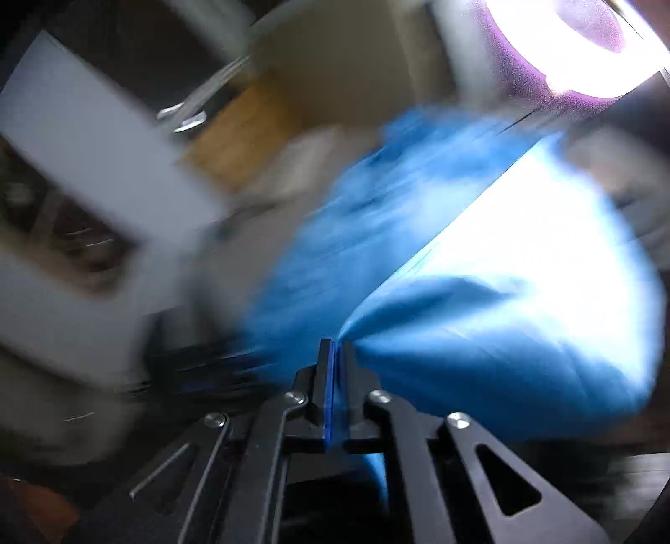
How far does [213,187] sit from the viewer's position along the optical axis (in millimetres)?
737

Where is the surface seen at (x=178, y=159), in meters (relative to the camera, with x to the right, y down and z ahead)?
(-0.496, -0.372, 0.636)

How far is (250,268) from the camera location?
1.775ft

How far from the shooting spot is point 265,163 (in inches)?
29.39

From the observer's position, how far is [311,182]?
569 millimetres

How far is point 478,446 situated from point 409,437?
2.2cm

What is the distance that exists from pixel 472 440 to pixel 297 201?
566 millimetres

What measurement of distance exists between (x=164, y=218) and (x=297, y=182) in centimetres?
46.5

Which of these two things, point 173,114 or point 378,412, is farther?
point 173,114

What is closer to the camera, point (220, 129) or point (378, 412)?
point (378, 412)

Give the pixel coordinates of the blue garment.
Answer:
[481, 334]

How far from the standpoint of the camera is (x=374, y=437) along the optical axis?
68mm

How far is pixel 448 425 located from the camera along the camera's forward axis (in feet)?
0.210

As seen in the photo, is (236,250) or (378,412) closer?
(378,412)

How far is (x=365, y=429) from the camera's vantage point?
0.235 feet

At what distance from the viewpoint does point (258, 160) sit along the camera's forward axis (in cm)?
78.9

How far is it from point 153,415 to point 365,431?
26.1cm

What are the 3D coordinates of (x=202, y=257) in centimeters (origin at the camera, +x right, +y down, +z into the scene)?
(-39.2, -6.0, 68.4)
